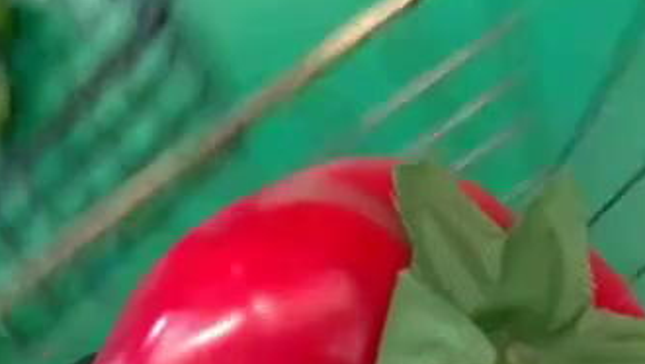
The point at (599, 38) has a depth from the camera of 26 cm.
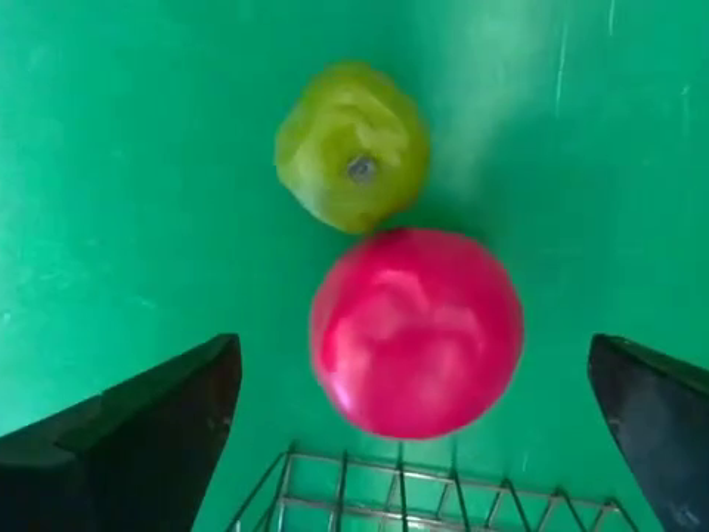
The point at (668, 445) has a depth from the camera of 8 cm.
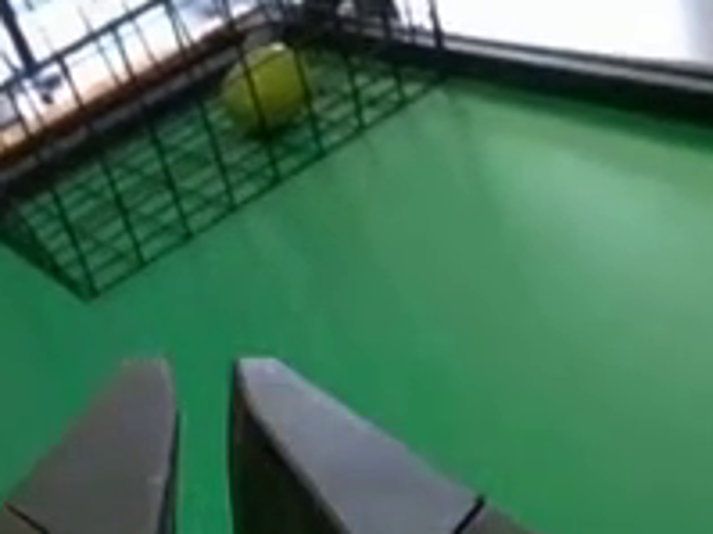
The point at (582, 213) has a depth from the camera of 50 cm.
